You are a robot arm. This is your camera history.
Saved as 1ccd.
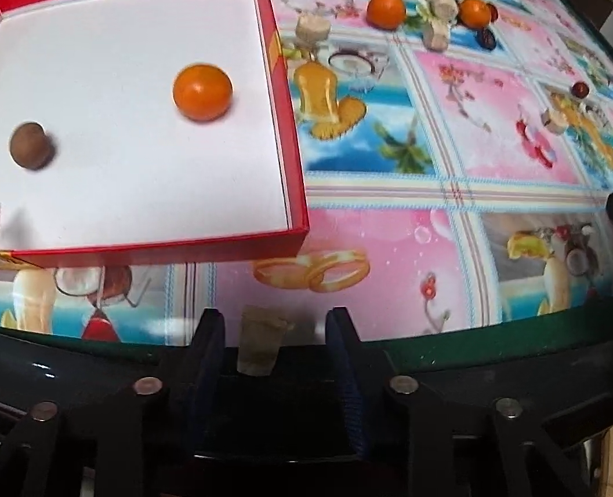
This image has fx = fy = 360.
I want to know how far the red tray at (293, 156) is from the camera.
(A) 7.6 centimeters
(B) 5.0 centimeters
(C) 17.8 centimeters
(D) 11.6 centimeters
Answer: C
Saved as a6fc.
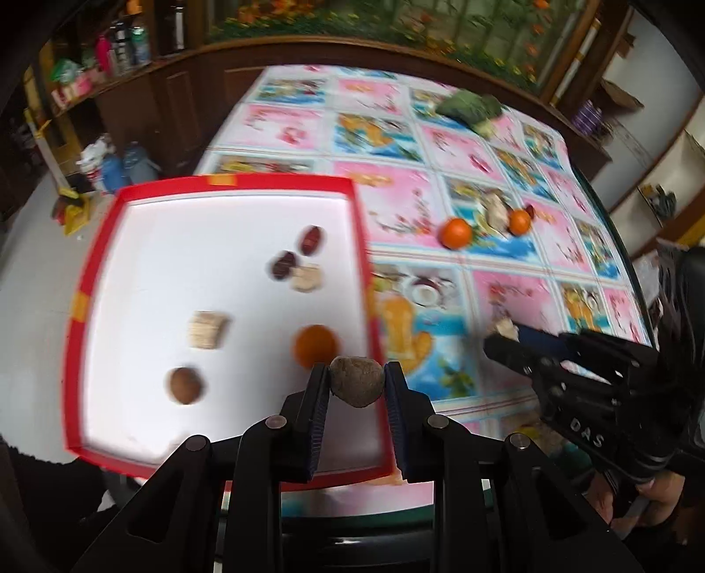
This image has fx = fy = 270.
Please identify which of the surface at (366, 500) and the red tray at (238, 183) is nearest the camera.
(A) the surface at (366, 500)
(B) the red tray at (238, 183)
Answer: A
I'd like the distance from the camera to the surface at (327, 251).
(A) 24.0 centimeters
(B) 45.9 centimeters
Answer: A
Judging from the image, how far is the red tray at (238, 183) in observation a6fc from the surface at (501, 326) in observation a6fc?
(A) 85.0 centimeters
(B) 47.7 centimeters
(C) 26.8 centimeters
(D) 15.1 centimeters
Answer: C
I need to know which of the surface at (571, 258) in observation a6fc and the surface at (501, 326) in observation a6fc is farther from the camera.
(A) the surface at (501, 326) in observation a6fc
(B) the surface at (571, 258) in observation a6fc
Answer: B
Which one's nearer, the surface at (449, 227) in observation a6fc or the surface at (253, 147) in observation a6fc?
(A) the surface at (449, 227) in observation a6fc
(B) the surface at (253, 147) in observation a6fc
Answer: A
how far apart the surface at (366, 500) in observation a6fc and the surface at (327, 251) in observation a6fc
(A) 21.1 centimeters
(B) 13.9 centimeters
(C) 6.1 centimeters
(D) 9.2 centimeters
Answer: A
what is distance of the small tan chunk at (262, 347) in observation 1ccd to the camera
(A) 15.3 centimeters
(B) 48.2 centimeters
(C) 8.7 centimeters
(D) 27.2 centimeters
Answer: A
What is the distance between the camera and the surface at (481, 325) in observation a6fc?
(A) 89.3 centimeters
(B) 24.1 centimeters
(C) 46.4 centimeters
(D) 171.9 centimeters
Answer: B
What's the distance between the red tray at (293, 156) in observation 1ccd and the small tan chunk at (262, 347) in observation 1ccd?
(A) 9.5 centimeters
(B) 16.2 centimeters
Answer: A
